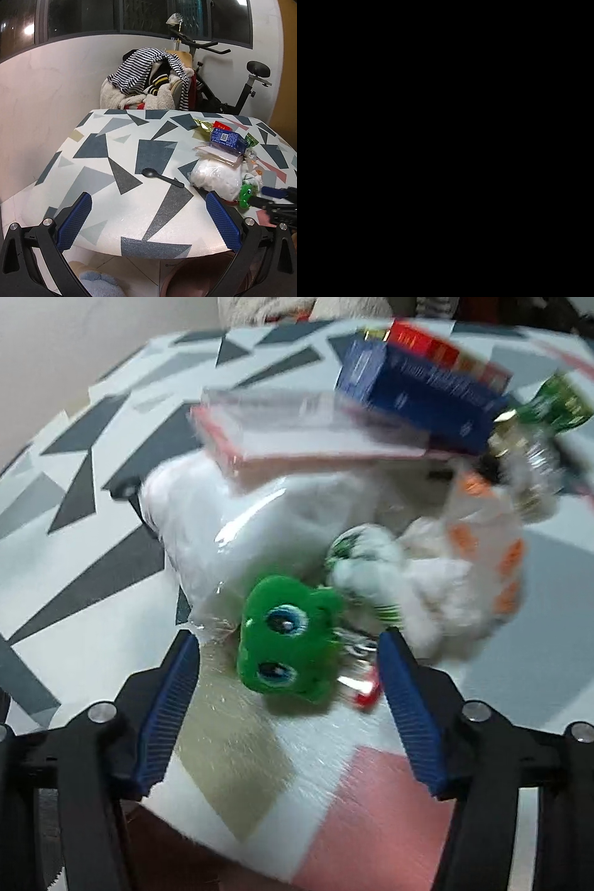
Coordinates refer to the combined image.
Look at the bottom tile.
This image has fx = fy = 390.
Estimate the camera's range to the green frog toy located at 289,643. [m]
Somewhere near 0.137 metres.
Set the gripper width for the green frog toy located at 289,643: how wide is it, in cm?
I'd estimate 4.1 centimetres.
